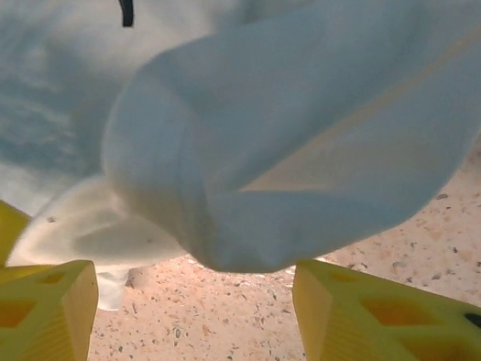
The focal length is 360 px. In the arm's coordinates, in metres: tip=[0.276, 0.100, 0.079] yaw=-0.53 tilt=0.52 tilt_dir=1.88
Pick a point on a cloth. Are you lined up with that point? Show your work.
Cloth: at (284, 104)
Going straight down, the gripper lands at: (207, 263)
Error right in the picture ≈ 0.014 m
Error up in the picture ≈ 0.044 m
Picture right, in the arm's axes = (cos(yaw), sin(yaw)) = (cos(-0.53), sin(-0.53)) = (0.863, -0.506)
Picture up, in the arm's axes = (-sin(yaw), cos(yaw)) = (0.506, 0.863)
Move = error right × picture right + error up × picture up = 0.014 × (0.863, -0.506) + 0.044 × (0.506, 0.863) = (0.034, 0.031) m
Goal = tip + move = (0.276, 0.100) + (0.034, 0.031) = (0.310, 0.131) m
Distance to move = √(0.034² + 0.031²) = 0.046 m
Lined up (within 0.02 m)? 0.046 ≥ 0.02, so no
